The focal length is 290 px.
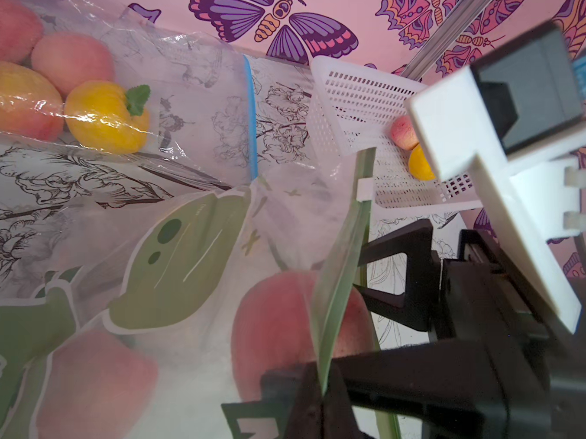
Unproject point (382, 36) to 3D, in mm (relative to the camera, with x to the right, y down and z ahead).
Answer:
(200, -384, 625)

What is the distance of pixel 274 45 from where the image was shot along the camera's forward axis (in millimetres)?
574

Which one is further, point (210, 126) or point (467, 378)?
point (210, 126)

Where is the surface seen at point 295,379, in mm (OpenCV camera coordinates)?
(1, 51, 101)

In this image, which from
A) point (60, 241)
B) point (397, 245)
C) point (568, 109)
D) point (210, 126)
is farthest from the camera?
point (210, 126)

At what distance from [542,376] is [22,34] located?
45.4 cm

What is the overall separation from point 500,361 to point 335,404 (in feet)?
0.163

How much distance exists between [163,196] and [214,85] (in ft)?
0.670

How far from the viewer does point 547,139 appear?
8.0cm

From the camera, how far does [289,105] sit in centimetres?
52.9

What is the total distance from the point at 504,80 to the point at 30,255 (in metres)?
0.371

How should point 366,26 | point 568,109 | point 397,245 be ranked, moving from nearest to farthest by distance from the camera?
point 568,109, point 397,245, point 366,26

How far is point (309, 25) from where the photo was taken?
55.9 cm

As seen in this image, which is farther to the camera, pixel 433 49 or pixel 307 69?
pixel 433 49

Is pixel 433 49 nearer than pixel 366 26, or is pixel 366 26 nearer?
pixel 366 26

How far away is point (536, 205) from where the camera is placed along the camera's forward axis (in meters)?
0.094

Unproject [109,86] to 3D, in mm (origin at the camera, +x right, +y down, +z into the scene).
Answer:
(-183, -127, 315)

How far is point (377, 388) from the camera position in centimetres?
8.5

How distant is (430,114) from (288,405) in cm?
10.5

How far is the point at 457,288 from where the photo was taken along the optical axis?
0.116m

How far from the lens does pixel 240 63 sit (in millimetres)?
514

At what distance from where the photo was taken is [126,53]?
42.3cm

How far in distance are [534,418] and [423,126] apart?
8.0 centimetres
